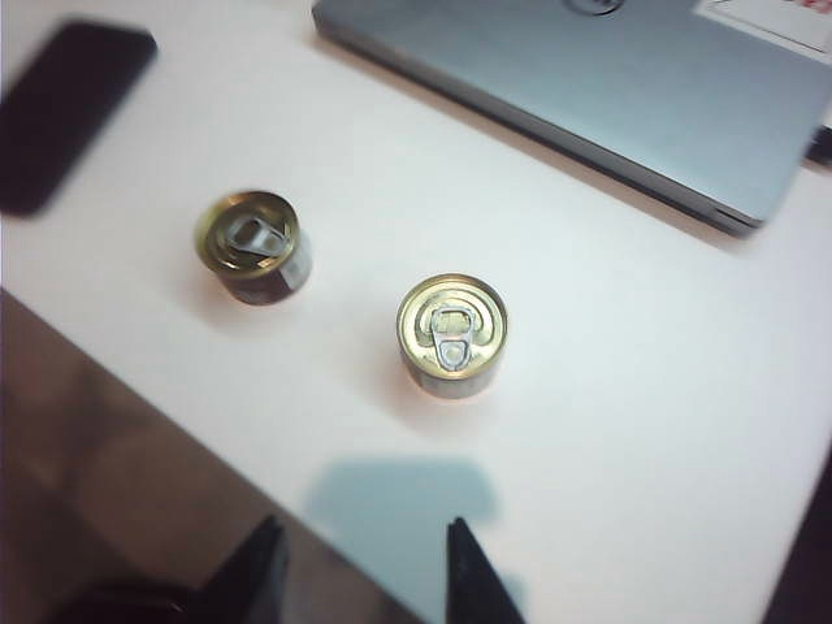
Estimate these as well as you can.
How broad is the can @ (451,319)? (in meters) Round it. 0.05 meters
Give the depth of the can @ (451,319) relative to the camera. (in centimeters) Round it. 29 centimeters
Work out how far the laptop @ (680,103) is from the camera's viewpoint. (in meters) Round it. 0.36 meters
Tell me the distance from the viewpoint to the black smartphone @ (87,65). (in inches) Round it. 17 inches
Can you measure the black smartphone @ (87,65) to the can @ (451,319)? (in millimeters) 353 millimeters
